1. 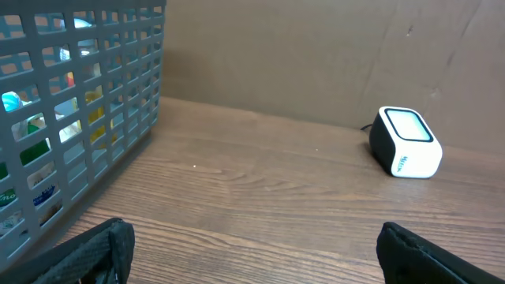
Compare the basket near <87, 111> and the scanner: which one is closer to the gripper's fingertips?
basket
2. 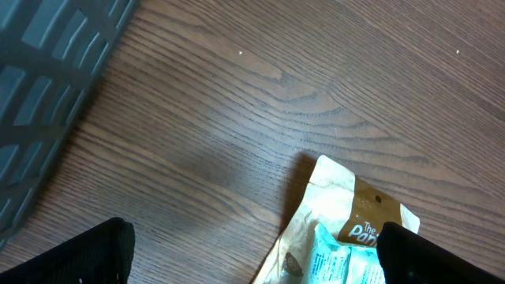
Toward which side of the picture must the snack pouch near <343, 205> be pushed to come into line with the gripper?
left
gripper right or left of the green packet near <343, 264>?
left
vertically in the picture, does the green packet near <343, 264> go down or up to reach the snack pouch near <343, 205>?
up
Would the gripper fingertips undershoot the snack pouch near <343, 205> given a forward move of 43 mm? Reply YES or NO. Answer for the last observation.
YES
